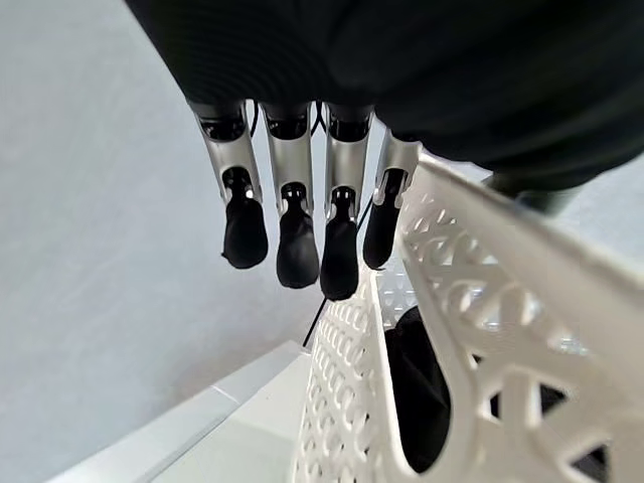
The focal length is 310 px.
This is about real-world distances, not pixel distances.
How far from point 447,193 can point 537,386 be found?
6.0 cm

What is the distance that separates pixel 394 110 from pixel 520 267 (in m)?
0.042

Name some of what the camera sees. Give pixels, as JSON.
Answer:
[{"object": "basket wall", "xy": [474, 302]}]

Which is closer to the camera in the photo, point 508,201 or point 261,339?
point 508,201

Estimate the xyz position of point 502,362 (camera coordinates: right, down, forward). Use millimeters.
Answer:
(38, 22, 69)

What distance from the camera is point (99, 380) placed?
55.7cm

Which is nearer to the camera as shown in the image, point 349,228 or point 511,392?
point 511,392

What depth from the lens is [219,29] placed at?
0.170 feet

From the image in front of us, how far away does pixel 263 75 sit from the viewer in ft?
0.200

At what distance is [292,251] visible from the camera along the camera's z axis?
0.125 metres

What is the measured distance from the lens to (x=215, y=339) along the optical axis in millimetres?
549

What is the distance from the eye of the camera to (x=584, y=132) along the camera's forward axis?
52 millimetres

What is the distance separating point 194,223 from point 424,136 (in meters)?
0.587

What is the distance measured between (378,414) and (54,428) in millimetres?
694

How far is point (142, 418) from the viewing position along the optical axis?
53.6 cm

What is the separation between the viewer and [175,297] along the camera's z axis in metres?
0.570

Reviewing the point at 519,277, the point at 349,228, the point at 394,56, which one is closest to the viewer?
the point at 394,56

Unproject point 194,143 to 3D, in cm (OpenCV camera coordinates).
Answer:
(-26.2, -22.7, 61.6)
